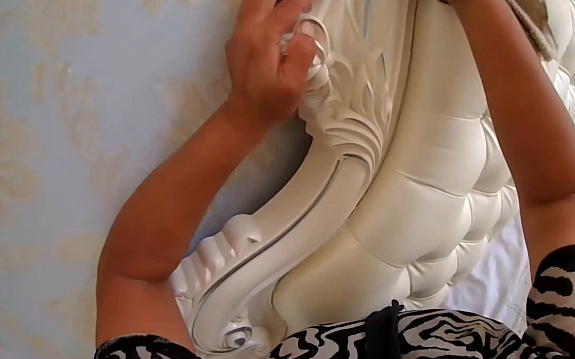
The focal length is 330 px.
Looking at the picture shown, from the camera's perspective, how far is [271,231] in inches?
15.25

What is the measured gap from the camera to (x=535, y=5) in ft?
0.83

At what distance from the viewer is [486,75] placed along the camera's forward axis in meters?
0.25

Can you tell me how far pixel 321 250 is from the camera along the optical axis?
17.12 inches

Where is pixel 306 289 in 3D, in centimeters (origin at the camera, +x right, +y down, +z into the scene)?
(2.3, 15.8, 45.0)

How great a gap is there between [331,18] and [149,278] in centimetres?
31.0

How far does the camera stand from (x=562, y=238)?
0.651ft

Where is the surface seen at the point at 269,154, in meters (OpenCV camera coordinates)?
(-0.024, -0.032, 0.431)

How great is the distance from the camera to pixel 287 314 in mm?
471

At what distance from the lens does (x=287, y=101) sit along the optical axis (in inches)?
10.44

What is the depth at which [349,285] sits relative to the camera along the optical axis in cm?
44.7

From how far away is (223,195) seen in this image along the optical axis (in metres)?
0.43

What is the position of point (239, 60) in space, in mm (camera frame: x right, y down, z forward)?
(-43, -98, 261)
